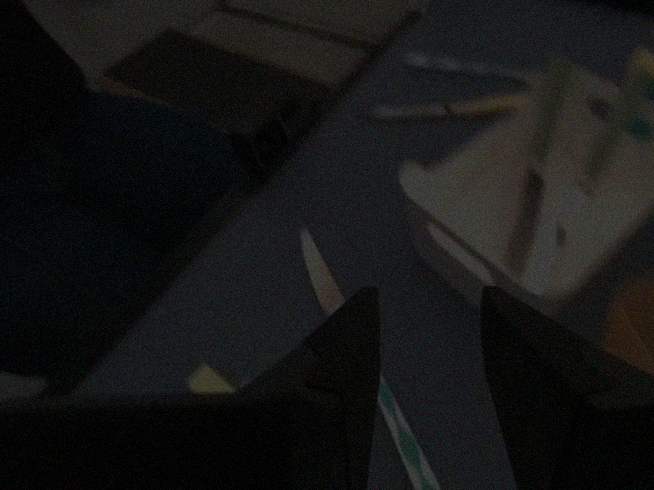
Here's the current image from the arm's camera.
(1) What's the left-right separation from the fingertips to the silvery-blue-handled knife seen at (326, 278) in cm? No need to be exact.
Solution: For the silvery-blue-handled knife seen at (326, 278): 6 centimeters to the left.
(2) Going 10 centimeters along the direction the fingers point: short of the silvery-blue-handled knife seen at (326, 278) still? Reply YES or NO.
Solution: YES.
